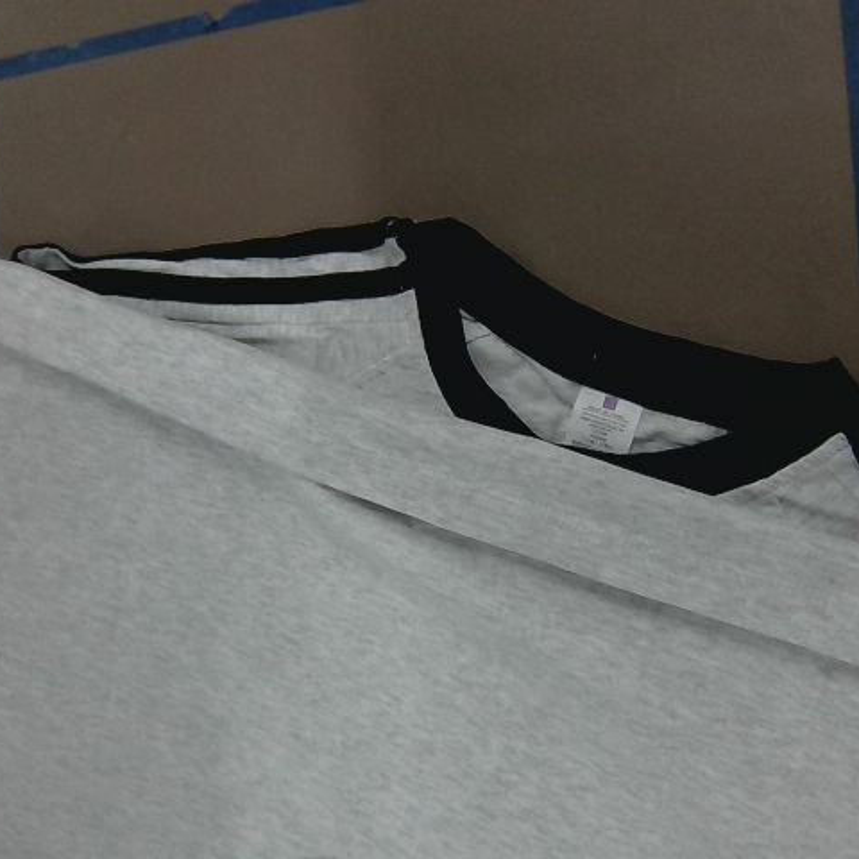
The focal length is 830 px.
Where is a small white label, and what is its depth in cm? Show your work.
Position in the image: (603, 421)
Endpoints: (572, 413), (634, 434)
Span in pixels = √((634 − 572)² + (434 − 413)²) = 65 px
Physical span ≈ 2.6 cm
Distance = focal length × physical span ÷ span in pixels = 830 × 2.6 ÷ 65 = 33.2 cm
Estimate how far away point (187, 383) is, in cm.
35.5
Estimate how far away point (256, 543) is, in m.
0.35
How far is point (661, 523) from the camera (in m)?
0.31
